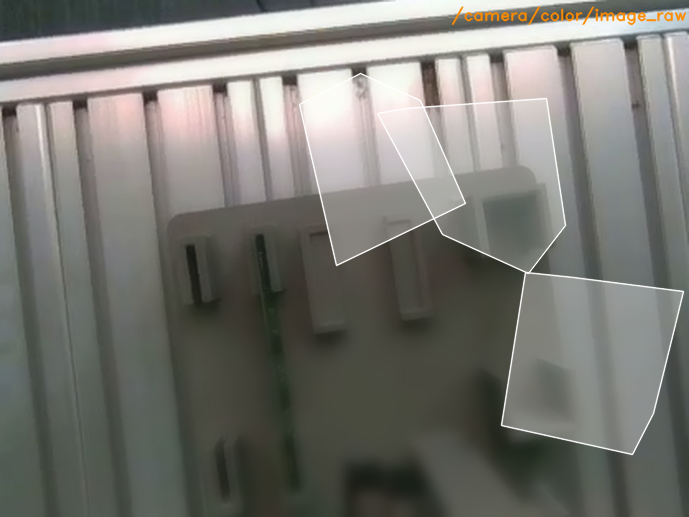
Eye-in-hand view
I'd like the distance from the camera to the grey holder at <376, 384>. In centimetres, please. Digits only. 36.0
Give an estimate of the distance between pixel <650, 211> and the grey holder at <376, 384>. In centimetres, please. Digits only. 18.6
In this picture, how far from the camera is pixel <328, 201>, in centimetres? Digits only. 35.9
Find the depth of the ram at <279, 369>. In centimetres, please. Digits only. 34.4
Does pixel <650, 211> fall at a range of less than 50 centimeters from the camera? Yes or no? yes
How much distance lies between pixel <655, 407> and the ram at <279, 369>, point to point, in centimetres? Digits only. 21.4
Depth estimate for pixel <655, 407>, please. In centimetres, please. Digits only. 37.2
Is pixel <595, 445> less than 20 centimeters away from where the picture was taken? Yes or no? no
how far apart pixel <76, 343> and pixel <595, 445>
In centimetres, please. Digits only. 29.7
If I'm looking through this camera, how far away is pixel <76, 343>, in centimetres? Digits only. 36.3
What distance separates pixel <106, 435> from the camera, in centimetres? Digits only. 36.3
